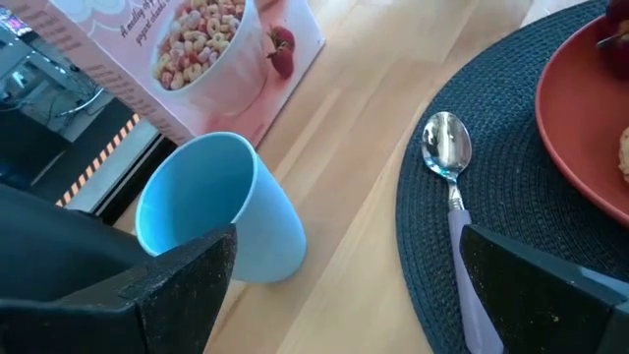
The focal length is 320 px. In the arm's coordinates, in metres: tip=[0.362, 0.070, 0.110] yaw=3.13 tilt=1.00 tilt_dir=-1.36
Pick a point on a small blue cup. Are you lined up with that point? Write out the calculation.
Small blue cup: pixel (221, 210)
Where the gripper would land if it went straight down: (394, 311)
Offset right in the picture: about -0.103 m
Offset up in the picture: about 0.062 m
Picture right, in the arm's axes = (cos(yaw), sin(yaw)) = (cos(3.13), sin(3.13)) = (-1.000, 0.012)
Picture up, in the arm's axes = (-sin(yaw), cos(yaw)) = (-0.012, -1.000)
Move = offset right * picture right + offset up * picture up = -0.103 * (-1.000, 0.012) + 0.062 * (-0.012, -1.000) = (0.102, -0.063) m
New position = tip + move = (0.362, 0.070) + (0.102, -0.063) = (0.464, 0.007) m
Length of the move = sqrt(0.102^2 + (-0.063)^2) = 0.120 m
Lined up (within 0.02 m)? 0.120 >= 0.02, so no
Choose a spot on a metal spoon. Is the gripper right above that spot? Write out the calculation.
Metal spoon: pixel (447, 151)
Where the gripper would land if it went straight down: (394, 311)
Offset right in the picture: about 0.054 m
Offset up in the picture: about 0.101 m
Picture right, in the arm's axes = (cos(yaw), sin(yaw)) = (cos(3.13), sin(3.13)) = (-1.000, 0.012)
Picture up, in the arm's axes = (-sin(yaw), cos(yaw)) = (-0.012, -1.000)
Move = offset right * picture right + offset up * picture up = 0.054 * (-1.000, 0.012) + 0.101 * (-0.012, -1.000) = (-0.055, -0.100) m
New position = tip + move = (0.362, 0.070) + (-0.055, -0.100) = (0.307, -0.030) m
Length of the move = sqrt((-0.055)^2 + (-0.100)^2) = 0.114 m
Lined up (within 0.02 m)? 0.114 >= 0.02, so no
